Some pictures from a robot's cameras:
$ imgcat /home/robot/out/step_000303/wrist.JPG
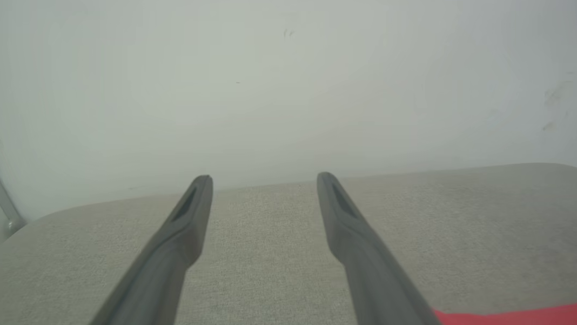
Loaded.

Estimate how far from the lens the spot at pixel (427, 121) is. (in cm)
About 66.1 centimetres.
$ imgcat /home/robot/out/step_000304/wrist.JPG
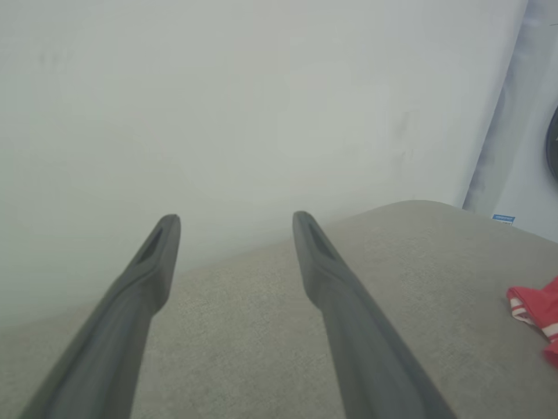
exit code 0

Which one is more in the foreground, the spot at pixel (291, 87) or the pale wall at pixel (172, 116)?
That would be the pale wall at pixel (172, 116).
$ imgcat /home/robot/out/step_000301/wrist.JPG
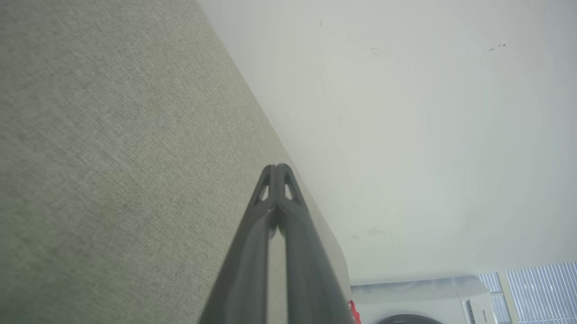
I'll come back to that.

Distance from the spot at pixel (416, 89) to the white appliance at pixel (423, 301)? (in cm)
~95.4 centimetres
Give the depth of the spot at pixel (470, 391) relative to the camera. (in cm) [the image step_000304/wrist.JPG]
Looks like 22.8 centimetres.
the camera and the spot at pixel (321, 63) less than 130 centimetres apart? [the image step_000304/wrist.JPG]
yes
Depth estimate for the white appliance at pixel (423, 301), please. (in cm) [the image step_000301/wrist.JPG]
Around 95.7 centimetres.
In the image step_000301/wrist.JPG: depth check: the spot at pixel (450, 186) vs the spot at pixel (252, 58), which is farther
The spot at pixel (450, 186) is further.
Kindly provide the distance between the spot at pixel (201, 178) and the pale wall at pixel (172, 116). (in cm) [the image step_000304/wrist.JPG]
Approximately 11.0 centimetres.
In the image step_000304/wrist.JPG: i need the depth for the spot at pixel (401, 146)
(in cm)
Around 76.4 centimetres.
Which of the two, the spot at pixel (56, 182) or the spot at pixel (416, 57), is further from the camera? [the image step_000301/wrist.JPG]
The spot at pixel (416, 57) sits farther back.
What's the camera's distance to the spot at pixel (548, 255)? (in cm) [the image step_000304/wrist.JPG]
It's 42.3 centimetres away.
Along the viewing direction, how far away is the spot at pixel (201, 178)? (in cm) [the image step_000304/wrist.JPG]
About 47.3 centimetres.
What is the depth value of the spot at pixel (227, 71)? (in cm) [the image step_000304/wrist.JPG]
It's roughly 43.4 centimetres from the lens.
